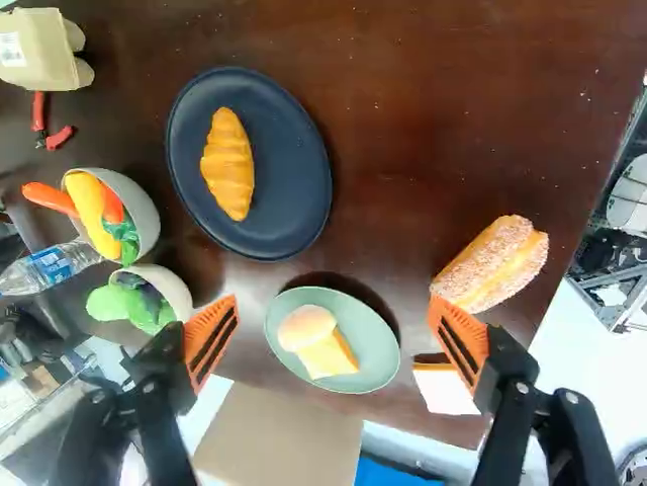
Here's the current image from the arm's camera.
Would the golden croissant have a bigger row number than the bun in an image array where row 0 is the top? no
After mirroring the image left-to-right, would the sugared roll sit to the left or right of the golden croissant? left
False or true: from the camera, it is false that the golden croissant is left of the sugared roll? false
